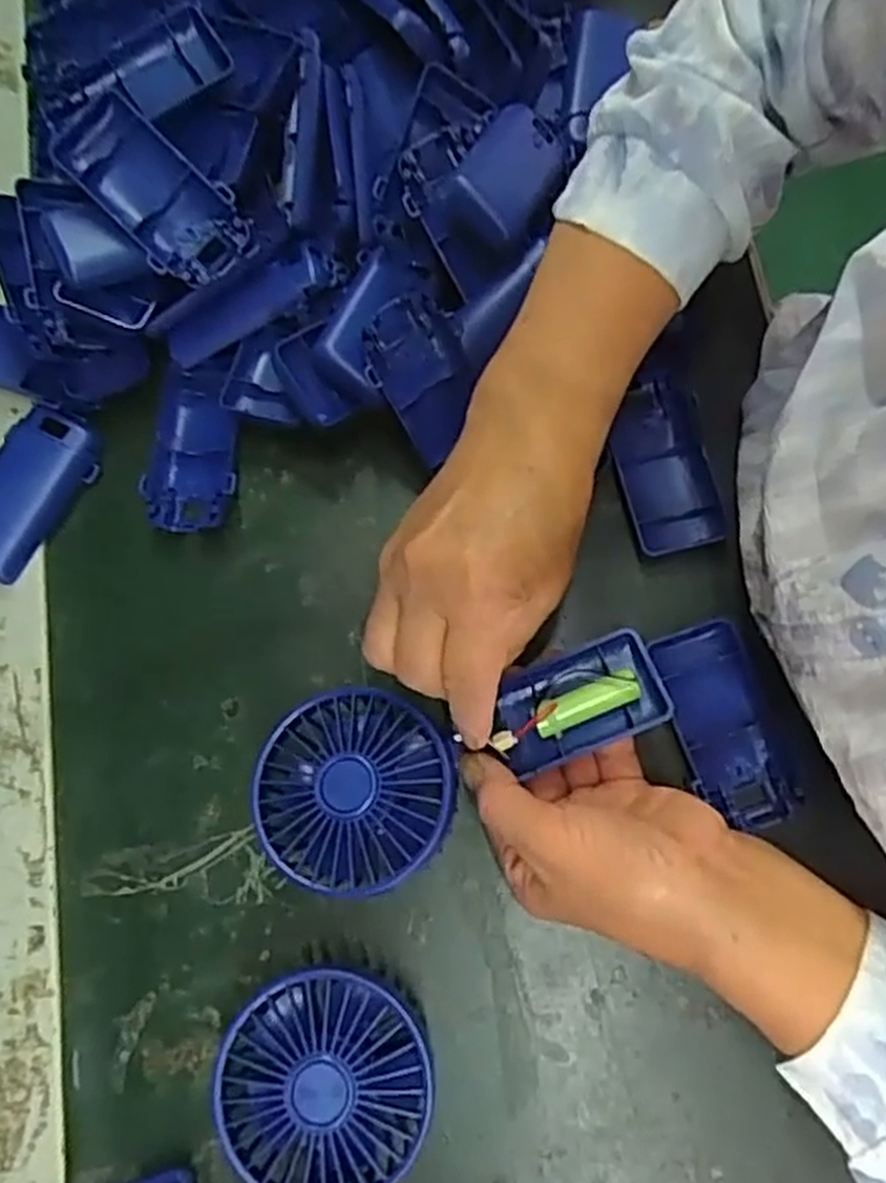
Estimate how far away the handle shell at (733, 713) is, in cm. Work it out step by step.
Opposite edges: (684, 630), (760, 829)
Real size: about 10.2 cm
Size in the image = sqrt((760 - 684)^2 + (829 - 630)^2) = 213 px
Focal length: about 840 px
Distance from the camera = focal length * real size / size in the image = 840 * 10.2 / 213 = 40.2 cm
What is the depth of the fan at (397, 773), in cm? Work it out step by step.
Opposite edges: (268, 859), (638, 634)
Real size: about 19.2 cm
Size in the image = sqrt((638 - 268)^2 + (859 - 634)^2) = 433 px
Distance from the camera = focal length * real size / size in the image = 840 * 19.2 / 433 = 37.2 cm
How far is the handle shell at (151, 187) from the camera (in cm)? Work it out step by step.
Opposite edges: (77, 108), (229, 269)
Real size: about 10.8 cm
Size in the image = sqrt((229 - 77)^2 + (269 - 108)^2) = 221 px
Distance from the camera = focal length * real size / size in the image = 840 * 10.8 / 221 = 41.0 cm
